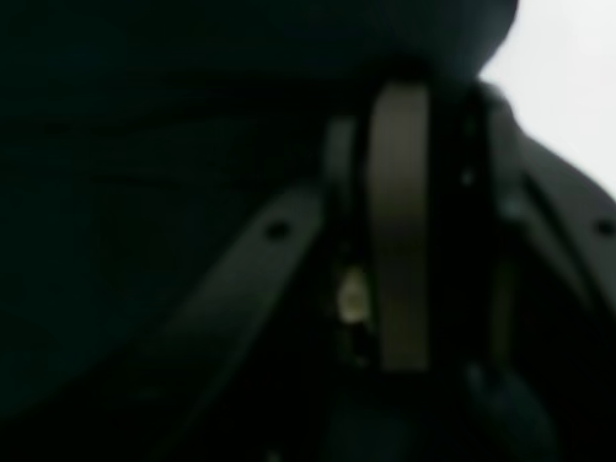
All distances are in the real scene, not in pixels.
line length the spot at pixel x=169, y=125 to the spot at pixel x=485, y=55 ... 59 mm.
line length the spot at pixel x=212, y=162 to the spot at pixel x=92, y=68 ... 28 mm.
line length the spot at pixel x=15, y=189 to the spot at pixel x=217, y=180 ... 39 mm.
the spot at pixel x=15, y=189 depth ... 141 mm.
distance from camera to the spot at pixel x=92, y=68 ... 132 mm.
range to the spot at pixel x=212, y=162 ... 130 mm.
